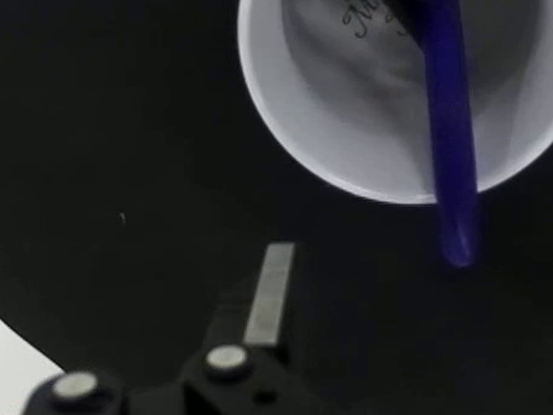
[request] How much farther than the purple pen @ (449, 90) is point (322, 309) from the camera?
[reply] About 5.6 inches.
[request] How far is point (105, 26) to point (226, 229)?
[reply] About 3.5 inches.
[request] Work out how far point (105, 26) is from the camera's viewpoint.
[reply] About 12.8 inches.
